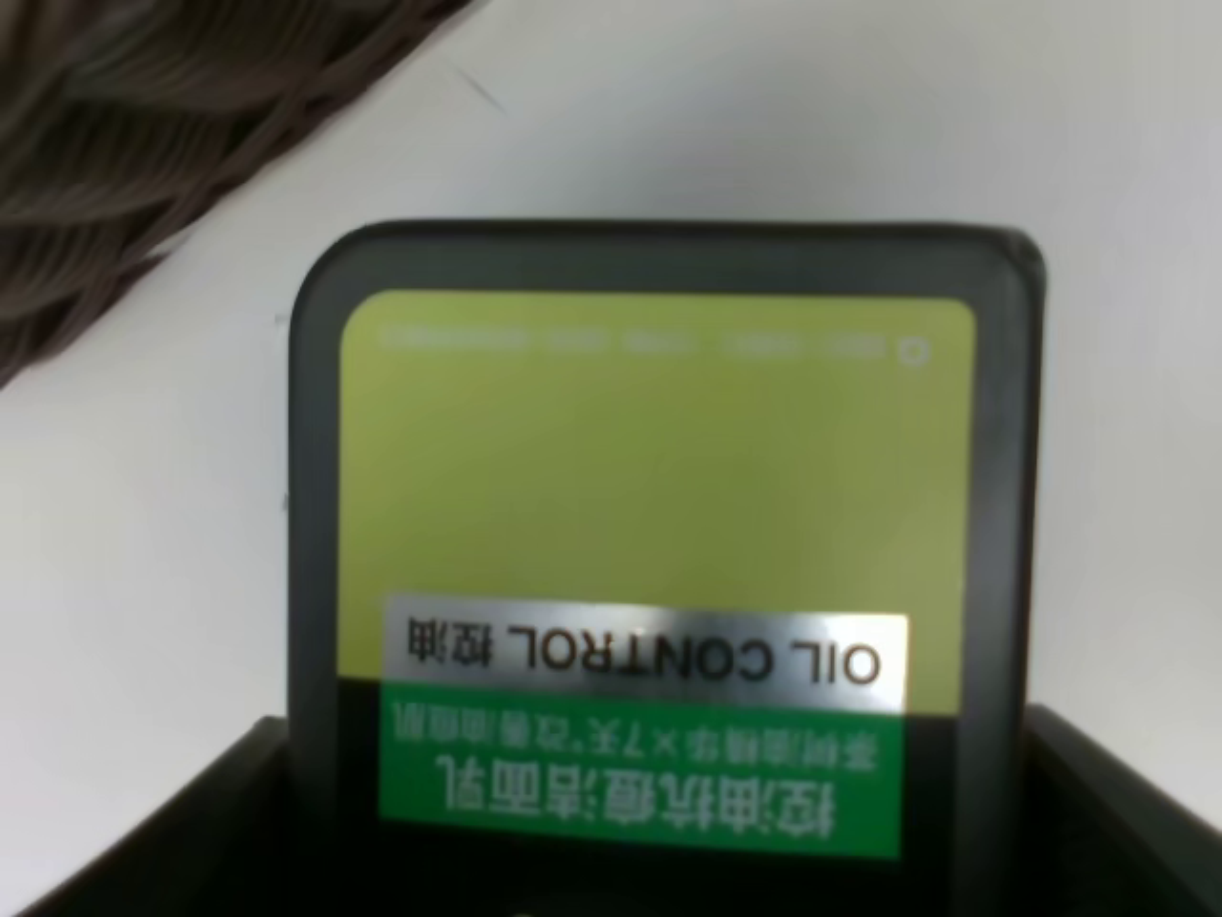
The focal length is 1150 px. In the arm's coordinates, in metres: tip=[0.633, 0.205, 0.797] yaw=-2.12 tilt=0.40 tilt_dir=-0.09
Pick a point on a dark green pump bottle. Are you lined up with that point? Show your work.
Dark green pump bottle: at (650, 554)
Where the gripper would land: (652, 746)
Gap right in the picture ≈ 0.004 m
Gap up in the picture ≈ 0.025 m
Picture right, in the arm's axes = (cos(yaw), sin(yaw)) = (cos(-2.12), sin(-2.12)) = (-0.522, -0.853)
Picture up, in the arm's axes = (-sin(yaw), cos(yaw)) = (0.853, -0.522)
Move = gap right * picture right + gap up * picture up = 0.004 * (-0.522, -0.853) + 0.025 * (0.853, -0.522) = (0.019, -0.016) m
Goal = tip + move = (0.633, 0.205) + (0.019, -0.016) = (0.652, 0.189) m
Distance to move = sqrt(0.019^2 + (-0.016)^2) = 0.025 m
Lined up (within 0.02 m)? 0.025 >= 0.02, so no
